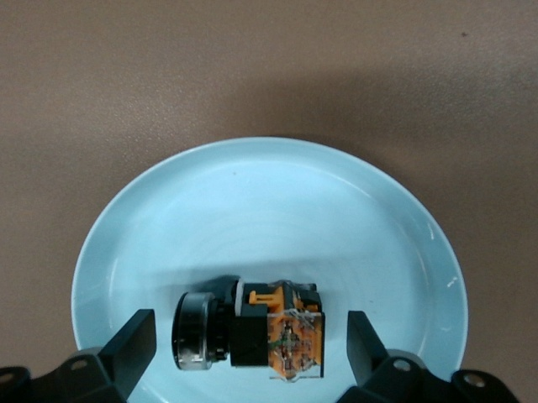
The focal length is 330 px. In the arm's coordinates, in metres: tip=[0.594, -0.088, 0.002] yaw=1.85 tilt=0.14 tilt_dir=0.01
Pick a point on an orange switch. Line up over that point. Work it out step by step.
Orange switch: pixel (273, 331)
Going straight down, the gripper lands at: (251, 328)
Offset right in the picture ≈ 0.012 m
Offset up in the picture ≈ 0.014 m
Picture right, in the arm's axes = (cos(yaw), sin(yaw)) = (cos(1.85), sin(1.85)) = (-0.276, 0.961)
Picture up, in the arm's axes = (-sin(yaw), cos(yaw)) = (-0.961, -0.276)
Move = offset right · picture right + offset up · picture up = 0.012 · (-0.276, 0.961) + 0.014 · (-0.961, -0.276) = (-0.017, 0.008) m
Goal = tip + move = (0.594, -0.088) + (-0.017, 0.008) = (0.577, -0.080) m
Length of the move = √((-0.017)² + 0.008²) = 0.019 m
Lined up to begin with (within 0.02 m)? 0.019 < 0.02, so yes
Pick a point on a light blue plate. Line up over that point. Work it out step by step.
Light blue plate: pixel (252, 202)
Going straight down, the gripper lands at: (251, 328)
Offset right in the picture ≈ 0.003 m
Offset up in the picture ≈ 0.065 m
Picture right, in the arm's axes = (cos(yaw), sin(yaw)) = (cos(1.85), sin(1.85)) = (-0.276, 0.961)
Picture up, in the arm's axes = (-sin(yaw), cos(yaw)) = (-0.961, -0.276)
Move = offset right · picture right + offset up · picture up = 0.003 · (-0.276, 0.961) + 0.065 · (-0.961, -0.276) = (-0.063, -0.015) m
Goal = tip + move = (0.594, -0.088) + (-0.063, -0.015) = (0.531, -0.103) m
Length of the move = √((-0.063)² + (-0.015)²) = 0.065 m
Lined up to begin with (within 0.02 m)? 0.065 ≥ 0.02, so no
